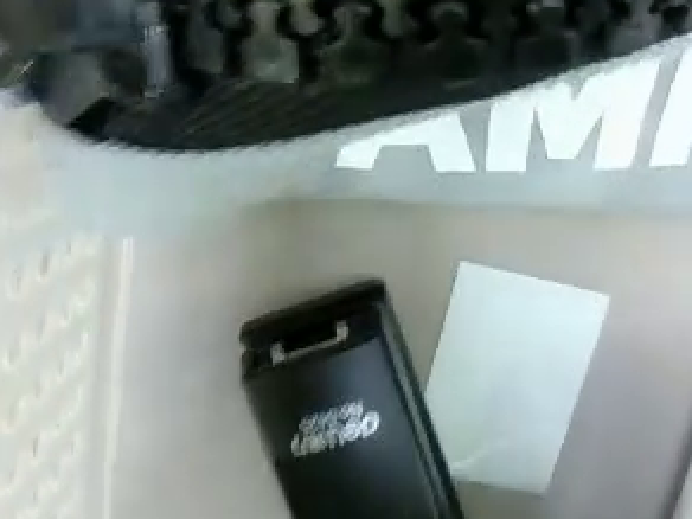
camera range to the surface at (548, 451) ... 19.8 cm
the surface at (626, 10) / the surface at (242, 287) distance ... 13.1 cm
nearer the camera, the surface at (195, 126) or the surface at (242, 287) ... The surface at (195, 126)
